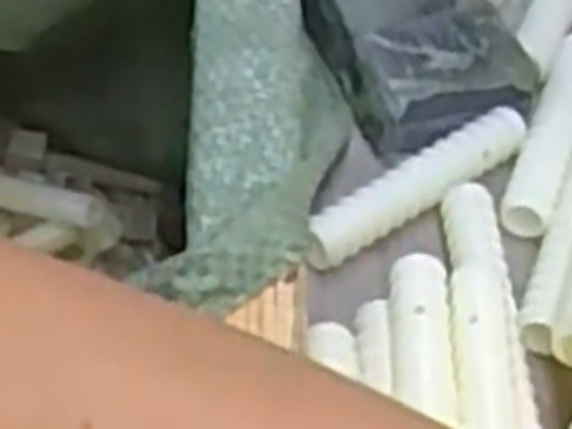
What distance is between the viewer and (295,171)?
34.9 cm

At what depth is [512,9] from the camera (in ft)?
1.46

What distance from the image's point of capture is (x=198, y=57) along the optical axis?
14.87 inches

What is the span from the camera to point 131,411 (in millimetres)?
215

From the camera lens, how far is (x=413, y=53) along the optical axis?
0.39 meters

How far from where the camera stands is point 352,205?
367 mm

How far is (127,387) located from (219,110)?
0.16 m

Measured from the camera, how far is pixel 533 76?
396 mm

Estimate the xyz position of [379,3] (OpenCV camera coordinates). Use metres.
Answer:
(0.028, -0.063, 0.407)

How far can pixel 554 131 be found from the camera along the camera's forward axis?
39.7 centimetres

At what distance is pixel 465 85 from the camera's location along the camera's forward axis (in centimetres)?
39.2

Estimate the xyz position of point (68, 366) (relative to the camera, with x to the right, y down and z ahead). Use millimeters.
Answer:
(-35, 24, 219)

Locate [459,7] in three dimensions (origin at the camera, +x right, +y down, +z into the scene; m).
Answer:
(0.053, -0.063, 0.410)

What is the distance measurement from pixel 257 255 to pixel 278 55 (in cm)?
7.3
